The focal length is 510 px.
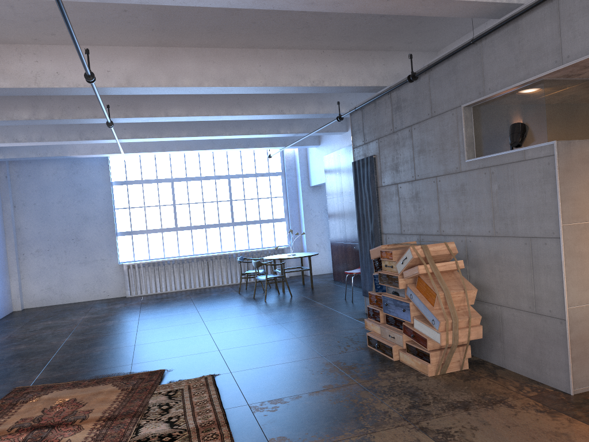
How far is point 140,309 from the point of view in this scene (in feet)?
35.5

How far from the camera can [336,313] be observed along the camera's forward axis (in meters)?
8.66

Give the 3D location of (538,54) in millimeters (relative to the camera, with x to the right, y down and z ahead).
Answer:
(1882, -1503, 4323)

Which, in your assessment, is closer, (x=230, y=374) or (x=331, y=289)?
(x=230, y=374)

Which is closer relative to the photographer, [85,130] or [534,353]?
[534,353]

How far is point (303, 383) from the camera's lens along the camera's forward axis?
17.0ft

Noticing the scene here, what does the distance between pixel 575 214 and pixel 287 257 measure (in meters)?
7.81

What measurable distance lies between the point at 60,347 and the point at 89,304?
479 centimetres

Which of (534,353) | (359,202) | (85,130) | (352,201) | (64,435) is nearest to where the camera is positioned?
(64,435)

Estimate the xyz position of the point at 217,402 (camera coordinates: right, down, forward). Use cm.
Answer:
(-93, 159, 478)

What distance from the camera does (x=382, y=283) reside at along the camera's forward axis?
231 inches

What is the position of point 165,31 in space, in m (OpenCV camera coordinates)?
(-1.75, -2.33, 5.92)

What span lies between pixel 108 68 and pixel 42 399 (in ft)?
12.7

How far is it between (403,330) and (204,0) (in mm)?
3750

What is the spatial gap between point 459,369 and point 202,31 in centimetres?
477

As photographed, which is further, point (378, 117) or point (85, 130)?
point (85, 130)

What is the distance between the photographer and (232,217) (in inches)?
558

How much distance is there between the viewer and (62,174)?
12765 millimetres

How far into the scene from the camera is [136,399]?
5048mm

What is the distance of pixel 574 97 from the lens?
4.54 m

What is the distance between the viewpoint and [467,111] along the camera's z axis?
5412mm

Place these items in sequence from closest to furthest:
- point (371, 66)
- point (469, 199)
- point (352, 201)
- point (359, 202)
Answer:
point (469, 199) < point (371, 66) < point (359, 202) < point (352, 201)

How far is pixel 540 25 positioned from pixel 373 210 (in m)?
3.86
